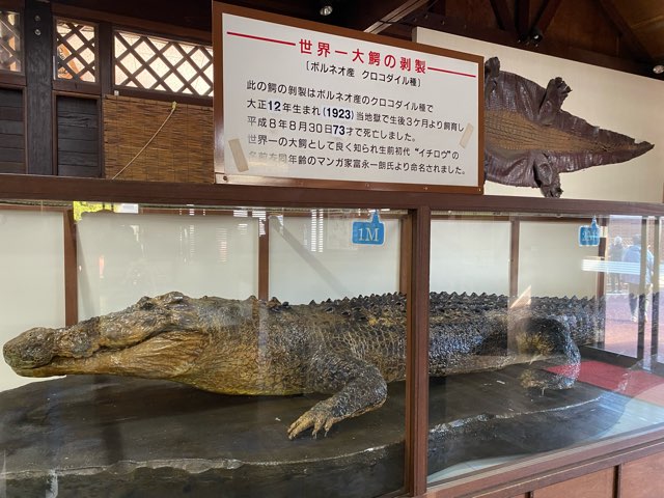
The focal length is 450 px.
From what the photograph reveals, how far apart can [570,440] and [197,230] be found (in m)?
1.37

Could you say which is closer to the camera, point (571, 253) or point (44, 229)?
point (44, 229)

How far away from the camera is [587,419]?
5.34 ft

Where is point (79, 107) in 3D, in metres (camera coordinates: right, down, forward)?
(-1.27, -0.71, 2.28)

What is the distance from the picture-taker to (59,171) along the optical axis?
7.32 feet

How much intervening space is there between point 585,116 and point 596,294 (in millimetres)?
1897

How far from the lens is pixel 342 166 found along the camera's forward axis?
1.04 metres

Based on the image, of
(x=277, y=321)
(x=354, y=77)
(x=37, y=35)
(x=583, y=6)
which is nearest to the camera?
(x=354, y=77)

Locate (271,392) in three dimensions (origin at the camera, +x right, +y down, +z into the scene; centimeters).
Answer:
(-21, 49, 155)

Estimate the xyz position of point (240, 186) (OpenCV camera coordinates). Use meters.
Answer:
(-0.19, -0.13, 0.93)

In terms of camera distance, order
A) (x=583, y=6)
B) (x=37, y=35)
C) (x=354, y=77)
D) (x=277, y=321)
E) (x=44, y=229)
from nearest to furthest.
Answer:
1. (x=354, y=77)
2. (x=44, y=229)
3. (x=277, y=321)
4. (x=37, y=35)
5. (x=583, y=6)

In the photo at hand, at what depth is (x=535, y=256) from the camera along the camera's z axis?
232 cm

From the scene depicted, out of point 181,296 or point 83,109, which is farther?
point 83,109

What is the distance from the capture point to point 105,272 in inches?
57.2

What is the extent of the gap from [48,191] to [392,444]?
1.02 metres

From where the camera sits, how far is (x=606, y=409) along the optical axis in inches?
67.7

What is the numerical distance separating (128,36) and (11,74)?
579 millimetres

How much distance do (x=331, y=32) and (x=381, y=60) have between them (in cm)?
14

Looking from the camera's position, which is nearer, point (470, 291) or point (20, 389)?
point (20, 389)

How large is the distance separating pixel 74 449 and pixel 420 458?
864 millimetres

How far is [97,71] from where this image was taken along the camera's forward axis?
229cm

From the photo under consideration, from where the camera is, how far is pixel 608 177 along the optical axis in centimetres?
366

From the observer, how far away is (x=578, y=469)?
1.36m
